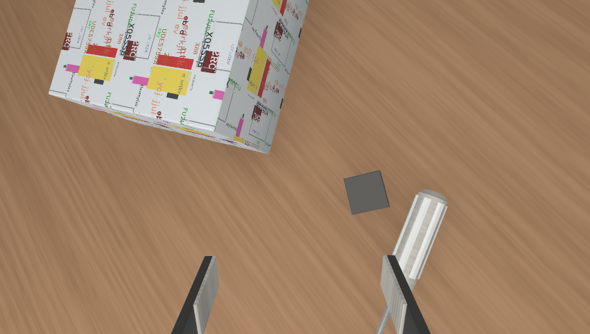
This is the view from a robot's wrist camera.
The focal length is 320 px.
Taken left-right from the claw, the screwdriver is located 0.062m to the right.
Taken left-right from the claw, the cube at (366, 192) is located 0.037m to the right.
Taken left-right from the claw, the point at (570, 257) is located 0.137m to the right.
